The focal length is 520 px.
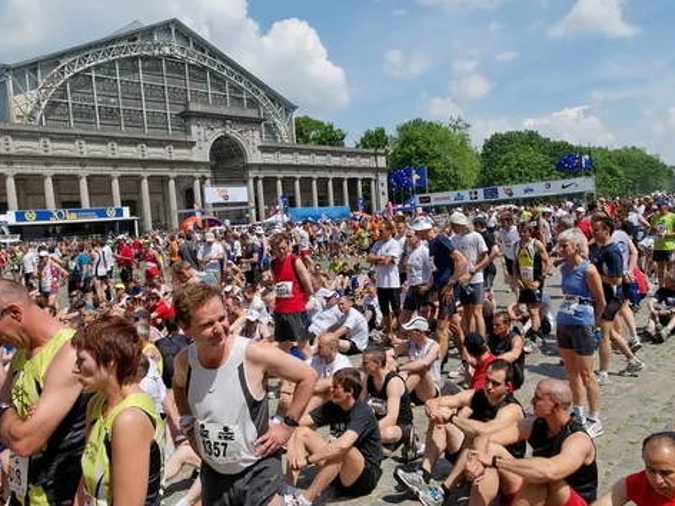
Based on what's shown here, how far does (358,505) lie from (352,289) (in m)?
8.53

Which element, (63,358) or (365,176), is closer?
(63,358)

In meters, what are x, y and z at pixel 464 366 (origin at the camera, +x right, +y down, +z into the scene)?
(1.80, 1.61, 7.44)

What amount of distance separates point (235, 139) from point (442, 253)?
5484 cm

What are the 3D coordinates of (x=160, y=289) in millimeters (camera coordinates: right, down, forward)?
(-3568, 737, 10601)

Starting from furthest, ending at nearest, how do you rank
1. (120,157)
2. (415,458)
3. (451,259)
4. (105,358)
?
(120,157)
(451,259)
(415,458)
(105,358)

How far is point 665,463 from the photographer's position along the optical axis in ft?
9.39

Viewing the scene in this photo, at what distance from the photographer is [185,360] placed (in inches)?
116

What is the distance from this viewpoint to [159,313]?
8.90m

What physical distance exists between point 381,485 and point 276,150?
59.7m

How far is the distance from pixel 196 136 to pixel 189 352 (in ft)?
184

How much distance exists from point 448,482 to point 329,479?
3.21 ft

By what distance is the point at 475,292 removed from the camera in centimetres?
809

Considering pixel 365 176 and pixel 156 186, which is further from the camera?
pixel 365 176

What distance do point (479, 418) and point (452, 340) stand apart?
5036 millimetres

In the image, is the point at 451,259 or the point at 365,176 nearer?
the point at 451,259

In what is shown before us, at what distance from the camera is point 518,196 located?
58.4 metres

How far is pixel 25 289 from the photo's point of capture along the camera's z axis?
2.64 meters

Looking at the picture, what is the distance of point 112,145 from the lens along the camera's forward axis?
49648 mm

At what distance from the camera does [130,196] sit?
2285 inches

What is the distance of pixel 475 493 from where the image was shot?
3.84m

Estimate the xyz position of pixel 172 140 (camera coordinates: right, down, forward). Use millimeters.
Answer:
(-16949, -11512, 53891)

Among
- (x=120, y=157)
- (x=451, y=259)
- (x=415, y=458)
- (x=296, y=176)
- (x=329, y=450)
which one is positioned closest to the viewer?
(x=329, y=450)
